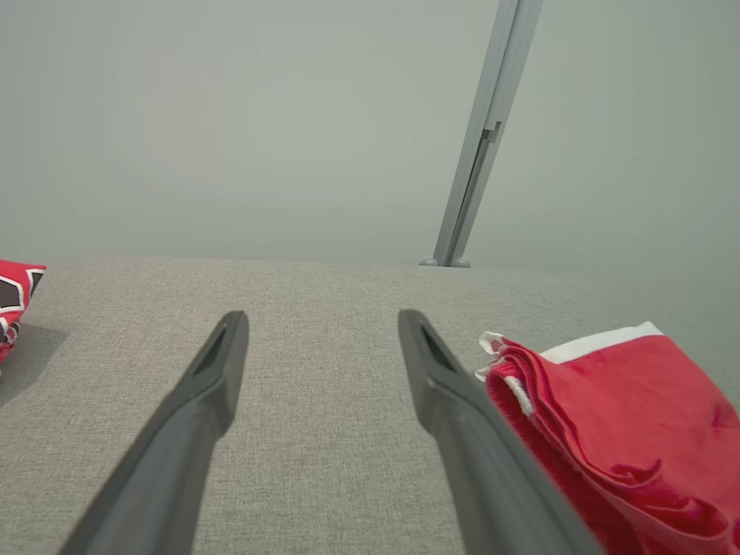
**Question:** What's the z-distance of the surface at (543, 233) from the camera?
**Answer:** 0.809 metres.

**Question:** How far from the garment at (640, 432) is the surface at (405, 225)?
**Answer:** 0.574 metres.

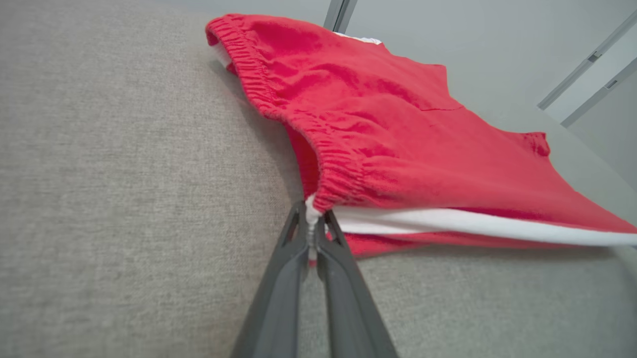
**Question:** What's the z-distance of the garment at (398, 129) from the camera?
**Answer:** 0.186 metres.

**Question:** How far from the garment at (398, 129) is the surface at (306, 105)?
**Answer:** 0.070 metres.

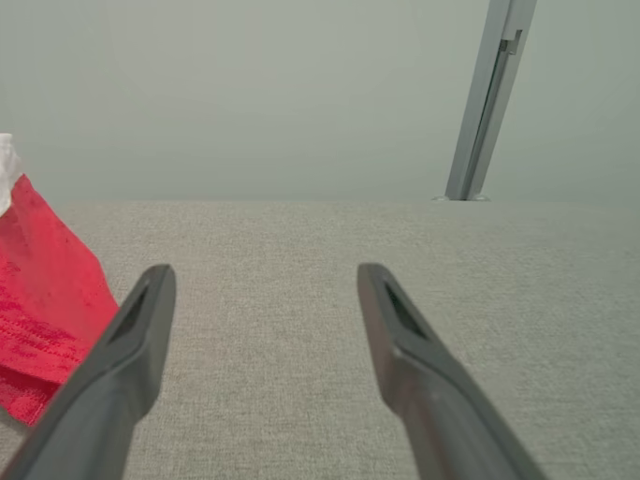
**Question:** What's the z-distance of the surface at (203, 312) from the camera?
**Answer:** 0.288 metres.

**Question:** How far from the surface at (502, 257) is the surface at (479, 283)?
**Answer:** 0.049 metres.

